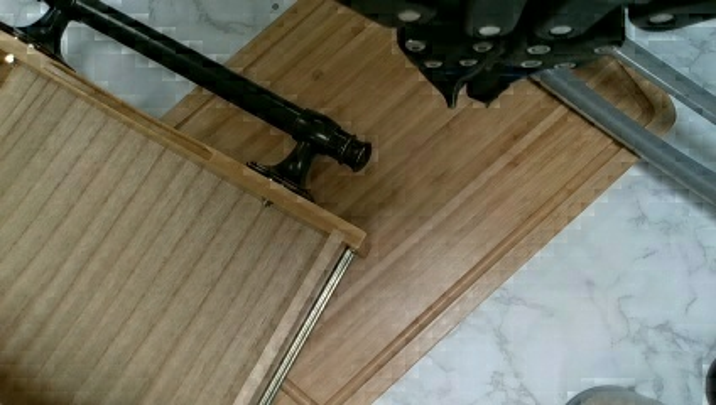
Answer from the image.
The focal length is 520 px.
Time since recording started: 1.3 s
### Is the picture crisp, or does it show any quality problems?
It is fairly clear overall, but there are some blocky compression artifacts.

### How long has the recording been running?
1.3 seconds

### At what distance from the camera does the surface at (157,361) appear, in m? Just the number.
0.406

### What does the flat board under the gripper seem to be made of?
Wood, possibly bamboo

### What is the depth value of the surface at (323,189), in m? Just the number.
0.433

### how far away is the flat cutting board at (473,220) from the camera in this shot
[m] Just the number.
0.422

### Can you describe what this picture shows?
A view from above of an open wooden drawer with a black handle, over a wooden board on a white marbled surface, with a dark gripper at the top.

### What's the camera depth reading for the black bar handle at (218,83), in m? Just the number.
0.386

